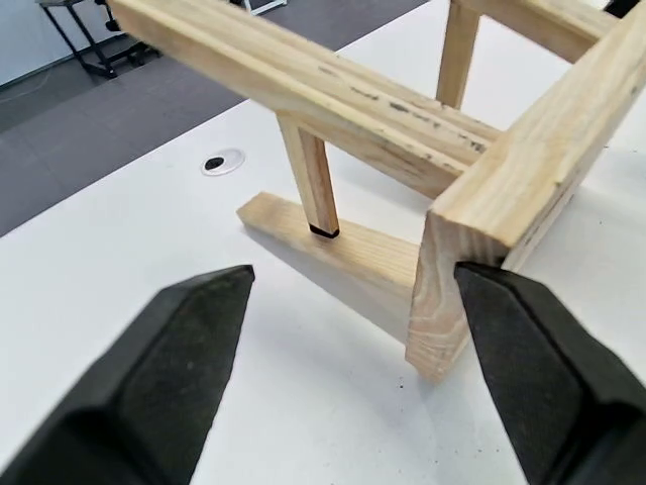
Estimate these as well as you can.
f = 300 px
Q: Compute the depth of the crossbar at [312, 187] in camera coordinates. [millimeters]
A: Maybe 219 millimeters.
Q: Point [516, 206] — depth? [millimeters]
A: Somewhere near 86 millimeters.
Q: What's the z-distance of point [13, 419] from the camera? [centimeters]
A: Depth: 23.3 centimeters.
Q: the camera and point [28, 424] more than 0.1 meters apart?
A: Yes
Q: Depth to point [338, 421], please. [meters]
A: About 0.193 meters from the camera.
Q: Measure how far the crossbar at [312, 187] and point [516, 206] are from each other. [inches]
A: approx 6.1 inches
